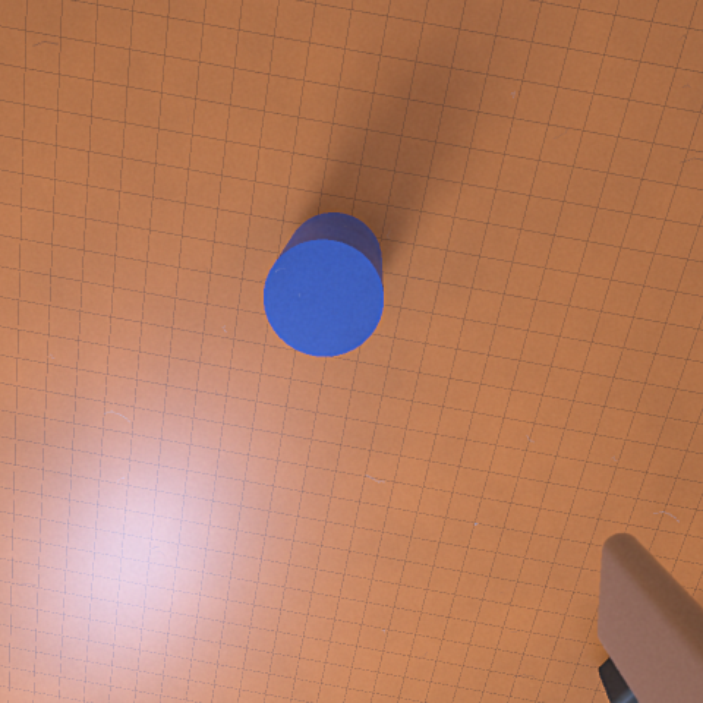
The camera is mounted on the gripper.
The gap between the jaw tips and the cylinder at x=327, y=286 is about 15.3 cm.
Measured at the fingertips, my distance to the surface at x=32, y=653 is 34.8 cm.
